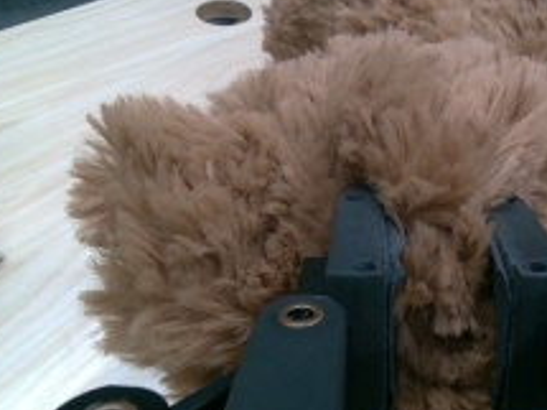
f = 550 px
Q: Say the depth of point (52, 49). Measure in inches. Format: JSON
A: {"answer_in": 18.6}
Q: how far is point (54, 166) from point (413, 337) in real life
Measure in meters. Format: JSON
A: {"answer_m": 0.331}
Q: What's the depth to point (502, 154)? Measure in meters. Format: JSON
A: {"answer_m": 0.096}
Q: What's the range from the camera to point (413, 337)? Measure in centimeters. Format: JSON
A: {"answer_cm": 8.7}
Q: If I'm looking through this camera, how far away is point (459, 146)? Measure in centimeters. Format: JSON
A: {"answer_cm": 9.4}
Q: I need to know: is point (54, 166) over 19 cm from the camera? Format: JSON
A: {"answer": true}
